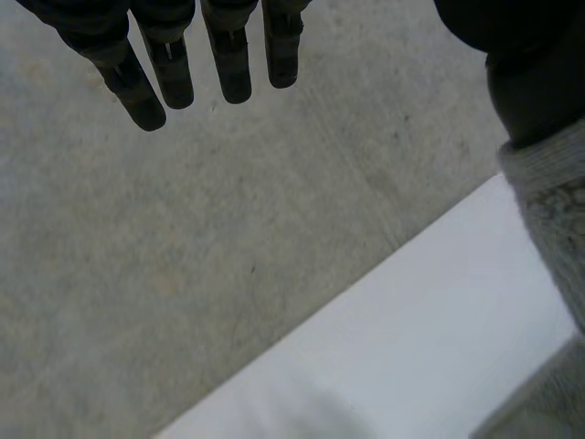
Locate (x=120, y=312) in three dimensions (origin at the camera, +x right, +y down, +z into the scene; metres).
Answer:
(-0.206, 0.107, 0.423)

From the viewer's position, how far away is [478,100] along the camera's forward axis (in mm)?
643

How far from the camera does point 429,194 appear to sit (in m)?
0.587

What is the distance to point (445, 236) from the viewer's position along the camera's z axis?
497 mm

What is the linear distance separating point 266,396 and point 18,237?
324 millimetres

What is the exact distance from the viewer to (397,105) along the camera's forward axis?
0.583 metres

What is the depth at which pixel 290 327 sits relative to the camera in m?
0.489

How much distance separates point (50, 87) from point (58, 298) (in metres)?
0.248

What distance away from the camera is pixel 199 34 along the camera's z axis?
0.485 m

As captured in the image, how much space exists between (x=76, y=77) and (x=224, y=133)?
186mm

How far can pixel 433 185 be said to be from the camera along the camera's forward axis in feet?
1.944

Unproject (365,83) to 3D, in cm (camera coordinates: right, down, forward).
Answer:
(11.3, -22.0, 56.6)

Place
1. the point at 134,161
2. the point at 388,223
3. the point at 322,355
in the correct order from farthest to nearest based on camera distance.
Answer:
1. the point at 388,223
2. the point at 134,161
3. the point at 322,355

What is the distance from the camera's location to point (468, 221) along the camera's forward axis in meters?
0.498

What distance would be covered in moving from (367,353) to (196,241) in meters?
0.250

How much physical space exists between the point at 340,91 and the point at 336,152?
0.316 feet

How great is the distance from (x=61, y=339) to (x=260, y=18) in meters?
0.493

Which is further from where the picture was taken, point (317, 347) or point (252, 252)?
point (252, 252)

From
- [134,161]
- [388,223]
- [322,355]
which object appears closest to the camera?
[322,355]

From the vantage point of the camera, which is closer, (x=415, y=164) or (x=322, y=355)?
(x=322, y=355)

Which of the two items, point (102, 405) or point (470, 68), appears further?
point (470, 68)

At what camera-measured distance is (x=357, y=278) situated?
53.0cm

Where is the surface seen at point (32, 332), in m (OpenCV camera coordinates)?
(-0.289, 0.122, 0.394)
